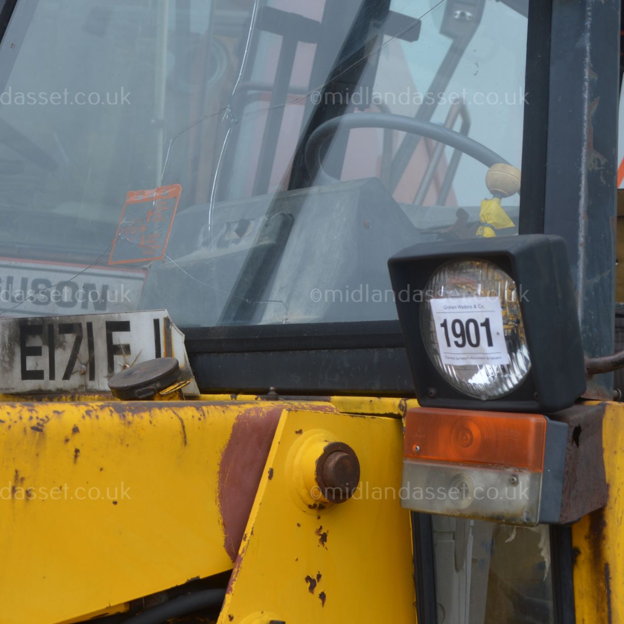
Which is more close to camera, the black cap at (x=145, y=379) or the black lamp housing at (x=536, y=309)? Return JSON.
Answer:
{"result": "black lamp housing"}
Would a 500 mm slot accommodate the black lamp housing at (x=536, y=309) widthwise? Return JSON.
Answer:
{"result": true}
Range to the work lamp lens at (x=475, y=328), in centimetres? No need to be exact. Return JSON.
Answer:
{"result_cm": 158}
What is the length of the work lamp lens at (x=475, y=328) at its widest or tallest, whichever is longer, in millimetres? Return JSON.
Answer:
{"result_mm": 155}
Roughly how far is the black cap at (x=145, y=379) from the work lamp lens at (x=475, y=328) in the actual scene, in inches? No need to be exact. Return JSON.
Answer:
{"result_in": 16}
